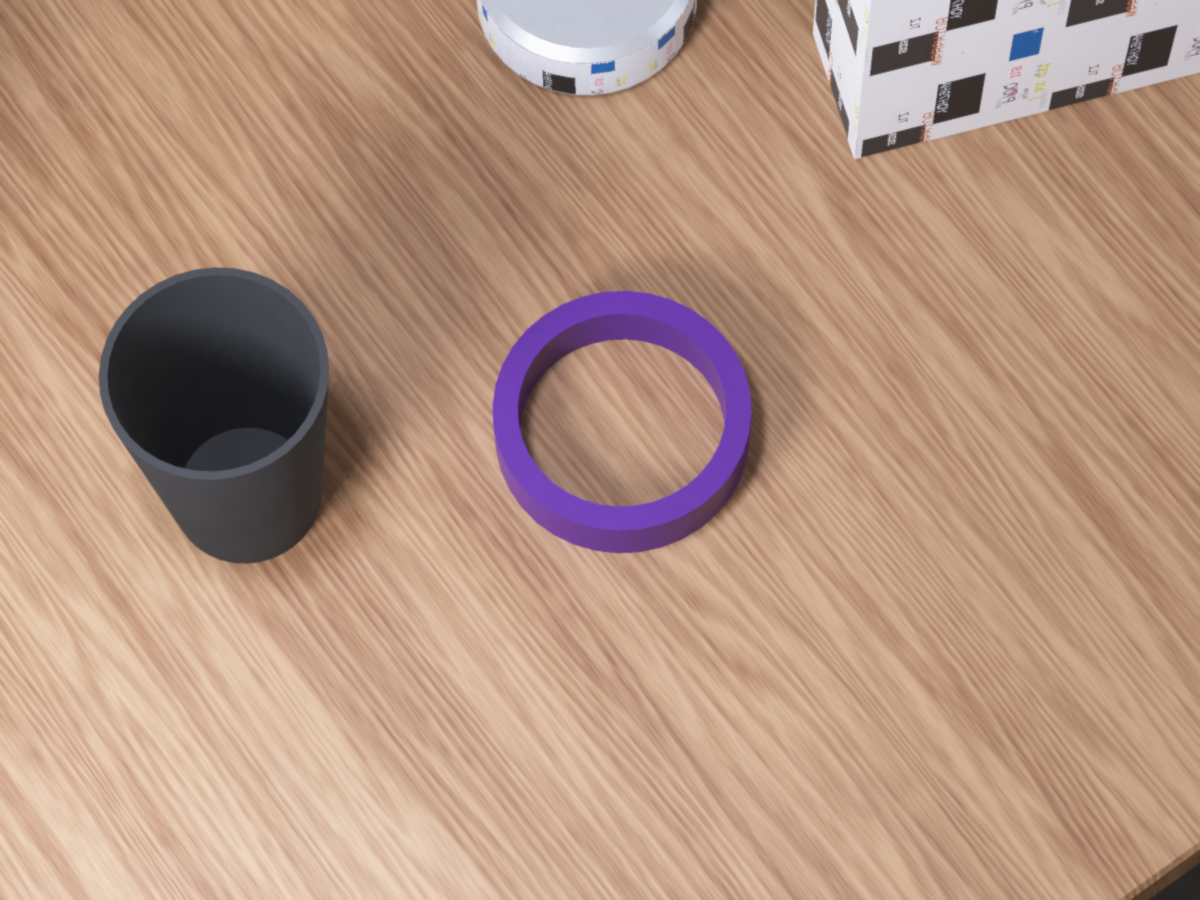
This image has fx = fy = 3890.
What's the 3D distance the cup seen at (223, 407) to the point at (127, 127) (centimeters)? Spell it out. thirteen centimetres
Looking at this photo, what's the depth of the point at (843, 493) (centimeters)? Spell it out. one hundred forty-three centimetres
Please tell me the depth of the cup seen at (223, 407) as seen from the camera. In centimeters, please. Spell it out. one hundred forty-two centimetres
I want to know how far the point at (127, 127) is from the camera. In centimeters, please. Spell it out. one hundred forty-nine centimetres
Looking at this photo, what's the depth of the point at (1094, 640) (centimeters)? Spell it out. one hundred forty-one centimetres
